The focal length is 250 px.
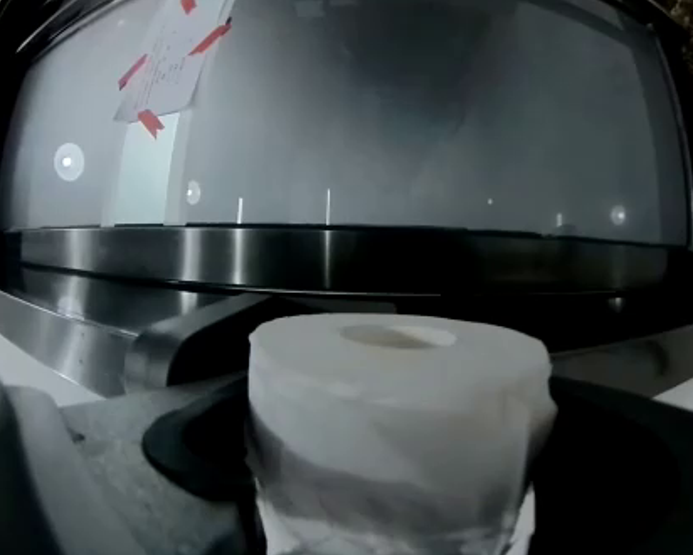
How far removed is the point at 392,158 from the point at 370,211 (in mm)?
90

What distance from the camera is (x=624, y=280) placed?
306mm

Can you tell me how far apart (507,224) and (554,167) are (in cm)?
14.9

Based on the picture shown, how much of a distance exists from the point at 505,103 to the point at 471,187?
177 mm

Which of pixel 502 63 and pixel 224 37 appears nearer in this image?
pixel 502 63

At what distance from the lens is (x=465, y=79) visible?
12.82 inches

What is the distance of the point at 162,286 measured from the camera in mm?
414

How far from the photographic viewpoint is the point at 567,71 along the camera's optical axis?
289 millimetres

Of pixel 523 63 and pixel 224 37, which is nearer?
pixel 523 63

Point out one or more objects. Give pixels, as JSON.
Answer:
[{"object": "roll", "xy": [397, 496]}]

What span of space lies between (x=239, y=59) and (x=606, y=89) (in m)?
0.764

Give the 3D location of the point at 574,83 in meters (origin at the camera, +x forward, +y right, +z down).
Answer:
(0.290, 0.439, -0.386)

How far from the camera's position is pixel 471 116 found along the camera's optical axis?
0.333 m

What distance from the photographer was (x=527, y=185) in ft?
1.096

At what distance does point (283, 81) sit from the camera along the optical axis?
36.6 centimetres

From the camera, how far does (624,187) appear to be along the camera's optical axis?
0.301 m

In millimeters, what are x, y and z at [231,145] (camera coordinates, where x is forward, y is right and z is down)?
(390, -203, -217)

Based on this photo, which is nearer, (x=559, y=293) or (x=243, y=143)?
(x=559, y=293)
